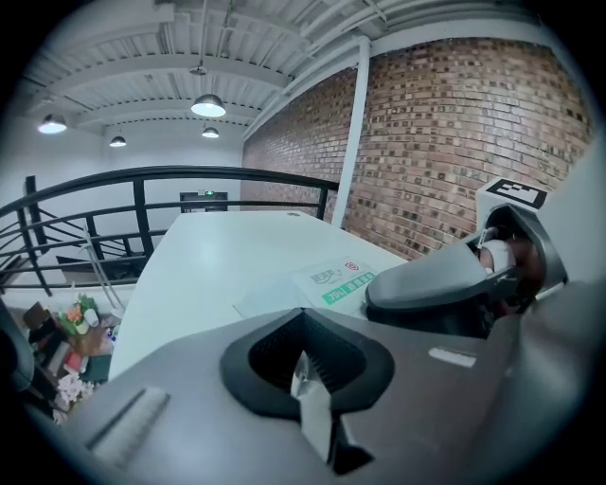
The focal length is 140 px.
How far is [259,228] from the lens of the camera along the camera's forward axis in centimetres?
45.3

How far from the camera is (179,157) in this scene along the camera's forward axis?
367.0 cm

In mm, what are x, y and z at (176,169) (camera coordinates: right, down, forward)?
(-728, -405, 614)

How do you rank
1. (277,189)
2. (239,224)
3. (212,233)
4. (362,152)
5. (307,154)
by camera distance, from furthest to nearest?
(277,189) > (307,154) > (362,152) > (239,224) > (212,233)

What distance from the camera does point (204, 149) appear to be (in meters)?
4.112

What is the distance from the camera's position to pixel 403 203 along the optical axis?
34.69 inches

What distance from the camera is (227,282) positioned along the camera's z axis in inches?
7.93

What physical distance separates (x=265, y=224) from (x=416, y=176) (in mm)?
1012

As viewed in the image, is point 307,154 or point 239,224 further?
point 307,154

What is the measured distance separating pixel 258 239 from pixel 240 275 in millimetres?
165

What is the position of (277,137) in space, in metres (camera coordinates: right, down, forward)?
(-0.492, -1.972, 2.420)

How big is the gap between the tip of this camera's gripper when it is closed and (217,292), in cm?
14.9

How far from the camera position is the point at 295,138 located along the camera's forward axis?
1.919 meters

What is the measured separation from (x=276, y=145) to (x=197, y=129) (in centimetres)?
391.8

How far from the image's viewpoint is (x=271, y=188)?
2812 mm

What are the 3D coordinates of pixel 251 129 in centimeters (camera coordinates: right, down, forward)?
(-165.1, -351.0, 375.8)

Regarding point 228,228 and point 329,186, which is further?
point 329,186

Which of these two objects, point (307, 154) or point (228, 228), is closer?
point (228, 228)

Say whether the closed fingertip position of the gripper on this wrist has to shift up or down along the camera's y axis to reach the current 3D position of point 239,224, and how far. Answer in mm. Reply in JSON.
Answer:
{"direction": "up", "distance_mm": 107}

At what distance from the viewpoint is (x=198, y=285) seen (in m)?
0.181

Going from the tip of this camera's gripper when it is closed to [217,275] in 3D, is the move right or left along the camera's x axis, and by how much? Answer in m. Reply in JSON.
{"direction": "left", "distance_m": 0.151}

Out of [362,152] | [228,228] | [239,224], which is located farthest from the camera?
[362,152]

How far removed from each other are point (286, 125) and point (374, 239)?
2409 millimetres

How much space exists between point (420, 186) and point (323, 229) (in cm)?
80.7

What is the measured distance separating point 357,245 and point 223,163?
619.8 cm

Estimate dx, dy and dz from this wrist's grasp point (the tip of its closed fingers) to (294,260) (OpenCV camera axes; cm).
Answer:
(-2.5, -0.8, 18.6)

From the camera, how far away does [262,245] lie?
0.344 metres
